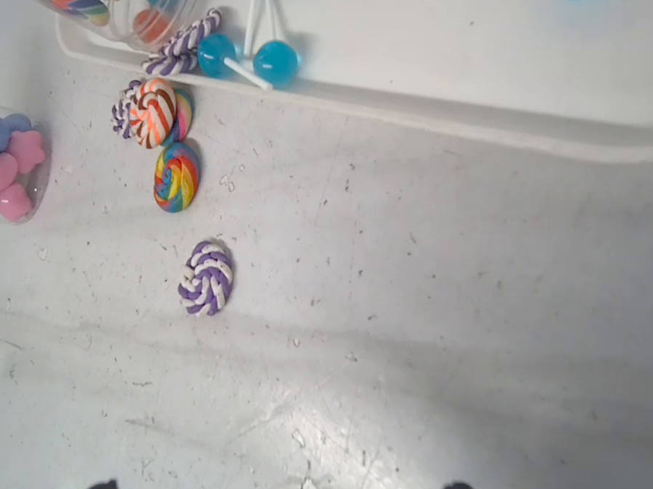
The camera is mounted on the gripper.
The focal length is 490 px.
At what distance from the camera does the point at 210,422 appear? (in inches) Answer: 6.9 inches, roughly.
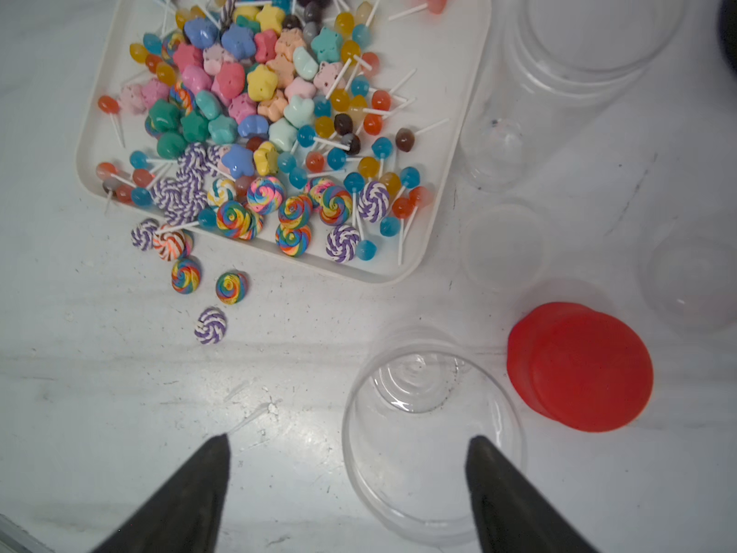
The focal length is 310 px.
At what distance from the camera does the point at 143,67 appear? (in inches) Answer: 10.2 inches, roughly.
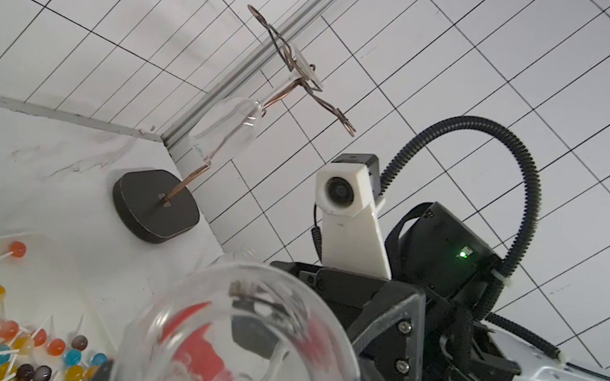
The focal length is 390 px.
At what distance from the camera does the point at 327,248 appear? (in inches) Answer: 11.7 inches, roughly.
